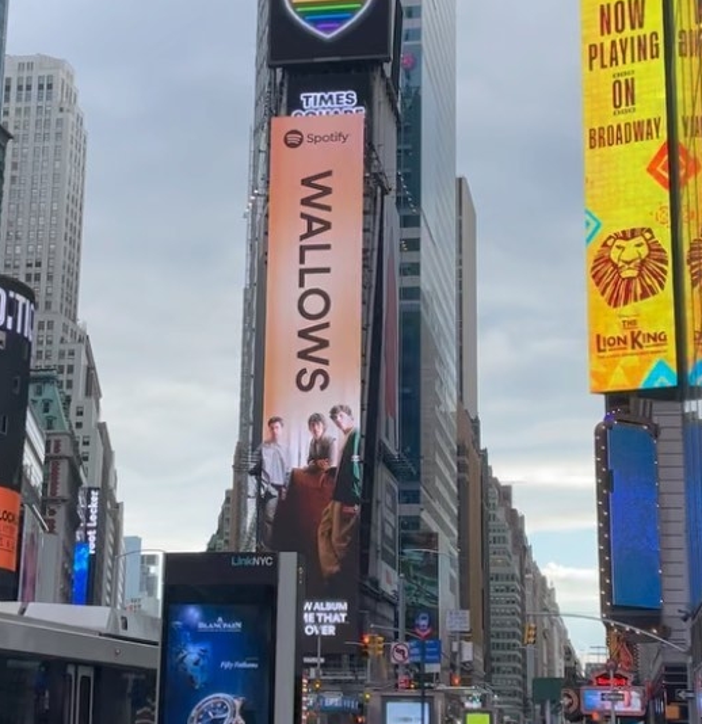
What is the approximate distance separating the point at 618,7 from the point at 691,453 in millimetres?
27833

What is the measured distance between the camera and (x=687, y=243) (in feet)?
153

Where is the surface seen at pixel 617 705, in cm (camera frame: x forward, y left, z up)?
(5892, -1140, -1472)

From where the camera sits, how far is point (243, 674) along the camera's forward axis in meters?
15.8

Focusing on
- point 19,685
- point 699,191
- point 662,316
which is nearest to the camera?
point 19,685

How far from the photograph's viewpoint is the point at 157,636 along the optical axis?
67.4 feet

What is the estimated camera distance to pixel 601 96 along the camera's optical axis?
2550 inches

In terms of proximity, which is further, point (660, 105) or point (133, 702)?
point (660, 105)

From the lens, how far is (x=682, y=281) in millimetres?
59728

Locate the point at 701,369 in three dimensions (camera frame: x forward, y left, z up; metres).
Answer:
(39.98, -10.14, -0.22)

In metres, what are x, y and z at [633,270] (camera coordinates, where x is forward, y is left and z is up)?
(61.43, -12.58, 4.07)

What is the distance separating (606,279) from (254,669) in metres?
48.9

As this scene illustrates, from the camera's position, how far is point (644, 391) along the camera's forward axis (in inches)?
2467

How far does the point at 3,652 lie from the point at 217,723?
2546 millimetres

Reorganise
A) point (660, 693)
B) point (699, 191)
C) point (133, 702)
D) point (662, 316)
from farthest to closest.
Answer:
point (660, 693)
point (662, 316)
point (699, 191)
point (133, 702)

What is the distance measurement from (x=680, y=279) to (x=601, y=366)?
5.51 metres

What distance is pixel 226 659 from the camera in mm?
15886

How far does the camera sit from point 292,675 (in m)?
15.8

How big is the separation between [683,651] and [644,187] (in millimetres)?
24608

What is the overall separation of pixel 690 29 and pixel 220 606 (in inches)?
1223

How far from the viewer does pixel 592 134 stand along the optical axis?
65069 millimetres

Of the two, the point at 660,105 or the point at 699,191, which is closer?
the point at 699,191

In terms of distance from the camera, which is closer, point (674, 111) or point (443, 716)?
point (443, 716)
